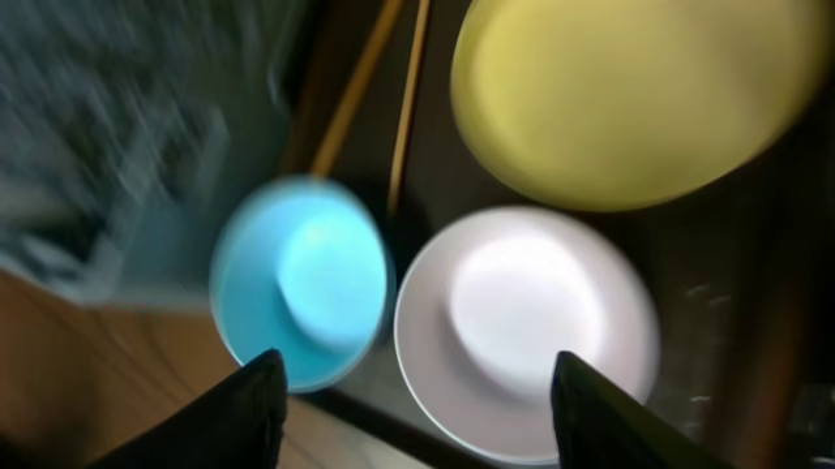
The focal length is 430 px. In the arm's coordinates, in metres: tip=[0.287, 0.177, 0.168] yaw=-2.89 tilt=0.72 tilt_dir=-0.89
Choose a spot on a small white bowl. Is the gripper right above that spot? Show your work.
Small white bowl: pixel (523, 288)
Where the gripper would land: (511, 351)
Error right in the image ≈ 0.009 m
Error up in the image ≈ 0.036 m
Image right, in the arm's axes = (cos(yaw), sin(yaw)) = (cos(-2.89), sin(-2.89)) = (-0.969, -0.249)
Image up, in the arm's axes = (-sin(yaw), cos(yaw)) = (0.249, -0.969)
Move = error right × image right + error up × image up = 0.009 × (-0.969, -0.249) + 0.036 × (0.249, -0.969) = (0.000, -0.037) m
New position = tip + move = (0.287, 0.177) + (0.000, -0.037) = (0.287, 0.140) m
Length of the move = √(0.000² + (-0.037)²) = 0.037 m
Lined up (within 0.02 m)? 0.037 ≥ 0.02, so no
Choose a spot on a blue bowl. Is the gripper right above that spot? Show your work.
Blue bowl: pixel (303, 278)
Where the gripper would land: (511, 351)
Error right in the image ≈ -0.144 m
Error up in the image ≈ 0.046 m
Image right, in the arm's axes = (cos(yaw), sin(yaw)) = (cos(-2.89), sin(-2.89)) = (-0.969, -0.249)
Image up, in the arm's axes = (-sin(yaw), cos(yaw)) = (0.249, -0.969)
Move = error right × image right + error up × image up = -0.144 × (-0.969, -0.249) + 0.046 × (0.249, -0.969) = (0.151, -0.009) m
New position = tip + move = (0.287, 0.177) + (0.151, -0.009) = (0.438, 0.168) m
Length of the move = √(0.151² + (-0.009)²) = 0.151 m
Lined up (within 0.02 m)? 0.151 ≥ 0.02, so no
